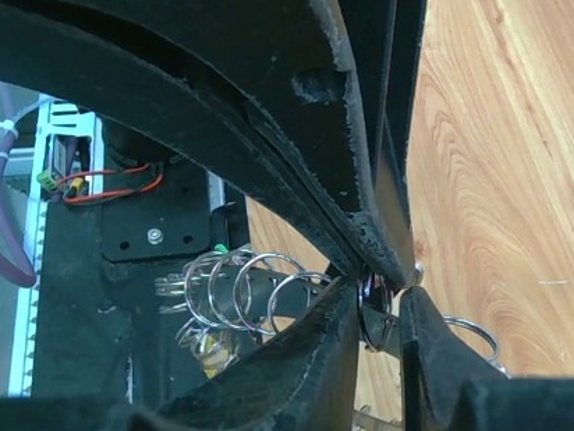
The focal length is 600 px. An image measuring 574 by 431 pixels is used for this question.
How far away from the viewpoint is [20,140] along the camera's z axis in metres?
0.47

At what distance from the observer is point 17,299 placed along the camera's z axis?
16.14 inches

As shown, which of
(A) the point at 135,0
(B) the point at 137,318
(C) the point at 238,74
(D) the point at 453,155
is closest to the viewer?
(A) the point at 135,0

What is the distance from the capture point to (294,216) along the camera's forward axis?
12.2 centimetres

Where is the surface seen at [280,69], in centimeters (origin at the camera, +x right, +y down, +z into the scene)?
(-0.1, -1.9, 8.1)

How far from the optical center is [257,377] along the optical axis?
0.09 meters

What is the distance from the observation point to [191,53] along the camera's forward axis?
8.4 centimetres

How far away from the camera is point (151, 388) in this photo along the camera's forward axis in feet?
1.24

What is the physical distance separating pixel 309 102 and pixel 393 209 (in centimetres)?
5.0

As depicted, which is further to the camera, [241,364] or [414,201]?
[414,201]

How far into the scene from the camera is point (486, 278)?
0.41m

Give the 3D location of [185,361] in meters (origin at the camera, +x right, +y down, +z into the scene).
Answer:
(-0.060, 0.091, 0.388)

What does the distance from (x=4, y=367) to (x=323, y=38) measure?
37.3 cm

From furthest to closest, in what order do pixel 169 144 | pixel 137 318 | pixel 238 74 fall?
pixel 137 318 → pixel 169 144 → pixel 238 74

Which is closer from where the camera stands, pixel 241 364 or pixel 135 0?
pixel 135 0

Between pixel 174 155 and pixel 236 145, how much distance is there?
0.35 meters

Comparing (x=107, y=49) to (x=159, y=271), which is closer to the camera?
(x=107, y=49)

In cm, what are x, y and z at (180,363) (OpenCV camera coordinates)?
(-6.4, 9.1, 38.7)

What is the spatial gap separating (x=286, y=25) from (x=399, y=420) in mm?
336

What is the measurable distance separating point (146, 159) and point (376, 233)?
340 mm

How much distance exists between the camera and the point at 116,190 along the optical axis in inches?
17.31

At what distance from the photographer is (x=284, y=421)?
0.07 m

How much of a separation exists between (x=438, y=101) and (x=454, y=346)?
42.9 centimetres
